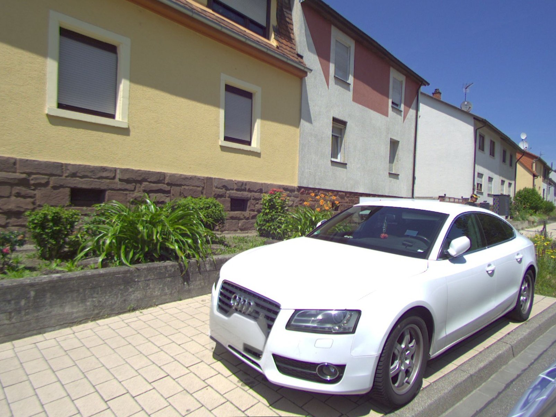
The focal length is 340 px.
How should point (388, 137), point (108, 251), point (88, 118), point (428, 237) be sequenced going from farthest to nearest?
point (388, 137)
point (88, 118)
point (108, 251)
point (428, 237)

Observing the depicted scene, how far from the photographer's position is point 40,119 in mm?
5642

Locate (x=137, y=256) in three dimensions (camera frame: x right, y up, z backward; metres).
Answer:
(-1.88, -0.62, -4.59)

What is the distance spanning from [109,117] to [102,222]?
3.02 m

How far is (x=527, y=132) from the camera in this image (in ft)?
151

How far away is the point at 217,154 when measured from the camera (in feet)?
27.2

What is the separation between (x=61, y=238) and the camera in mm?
4799

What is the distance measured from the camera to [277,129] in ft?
32.1

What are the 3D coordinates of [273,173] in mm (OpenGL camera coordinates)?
(-136, 953, -9723)

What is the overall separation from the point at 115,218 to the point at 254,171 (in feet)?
17.4

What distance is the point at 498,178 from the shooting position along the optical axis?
29.5 metres

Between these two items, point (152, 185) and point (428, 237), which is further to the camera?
point (152, 185)

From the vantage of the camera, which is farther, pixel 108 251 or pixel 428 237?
pixel 108 251

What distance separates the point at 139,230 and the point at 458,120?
25.7 metres

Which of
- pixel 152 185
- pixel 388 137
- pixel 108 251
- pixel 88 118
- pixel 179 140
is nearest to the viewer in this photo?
pixel 108 251

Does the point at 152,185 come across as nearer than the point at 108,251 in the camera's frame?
No

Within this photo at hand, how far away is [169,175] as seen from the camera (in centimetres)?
733

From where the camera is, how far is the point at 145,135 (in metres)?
6.97

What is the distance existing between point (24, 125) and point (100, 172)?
1.33 metres

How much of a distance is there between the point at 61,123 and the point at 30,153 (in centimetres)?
69

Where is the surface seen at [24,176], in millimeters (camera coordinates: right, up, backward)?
(-4060, 493, -5465)

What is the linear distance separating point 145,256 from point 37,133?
2928 millimetres

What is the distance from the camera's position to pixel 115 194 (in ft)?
21.5
